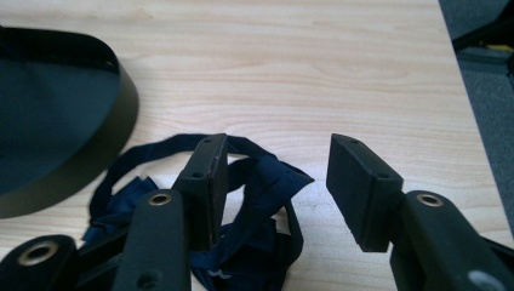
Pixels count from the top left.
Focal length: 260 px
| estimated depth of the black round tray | 0.220 meters |
